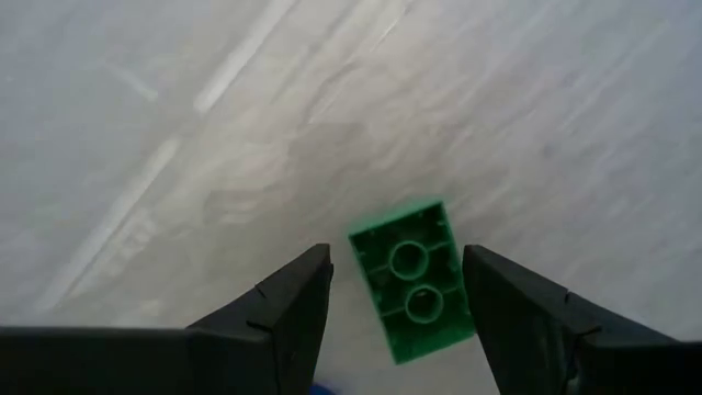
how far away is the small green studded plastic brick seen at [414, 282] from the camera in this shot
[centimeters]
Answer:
approximately 12 cm
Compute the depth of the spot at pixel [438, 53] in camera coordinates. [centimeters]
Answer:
approximately 13 cm
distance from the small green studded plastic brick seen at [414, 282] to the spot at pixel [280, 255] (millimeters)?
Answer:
approximately 50 mm
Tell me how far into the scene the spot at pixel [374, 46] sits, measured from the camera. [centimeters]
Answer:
approximately 13 cm
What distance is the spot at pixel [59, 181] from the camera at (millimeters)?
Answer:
approximately 120 mm
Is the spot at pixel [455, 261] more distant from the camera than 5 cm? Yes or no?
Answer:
yes
